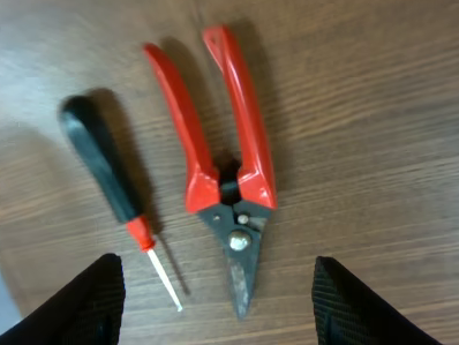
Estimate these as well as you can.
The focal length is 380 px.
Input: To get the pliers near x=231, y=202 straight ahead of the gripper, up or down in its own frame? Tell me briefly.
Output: The gripper should go down.
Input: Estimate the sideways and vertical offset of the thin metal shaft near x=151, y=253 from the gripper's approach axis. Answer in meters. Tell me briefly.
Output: Go 0.043 meters to the left and 0.094 meters down.
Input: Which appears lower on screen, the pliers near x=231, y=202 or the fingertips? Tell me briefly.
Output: The fingertips are lower in the photo.
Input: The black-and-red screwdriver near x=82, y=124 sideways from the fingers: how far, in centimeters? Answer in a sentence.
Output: Relative to the jaws, the side-to-side position of the black-and-red screwdriver near x=82, y=124 is 7.4 centimeters to the left.
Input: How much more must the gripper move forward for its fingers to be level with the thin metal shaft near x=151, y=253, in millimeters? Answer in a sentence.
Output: Only counting the approach direction, the thin metal shaft near x=151, y=253 is forward of the fingertip plane by 112 millimeters.
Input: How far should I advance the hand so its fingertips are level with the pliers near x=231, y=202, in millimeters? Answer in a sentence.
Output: Ignoring sideways offset, the pliers near x=231, y=202 is ahead of the fingertips along the gripper's pointing direction by 101 millimeters.
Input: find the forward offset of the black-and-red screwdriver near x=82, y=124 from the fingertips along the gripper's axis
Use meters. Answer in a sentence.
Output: For the fingertips to be even with the black-and-red screwdriver near x=82, y=124, the arm must advance 0.113 meters.
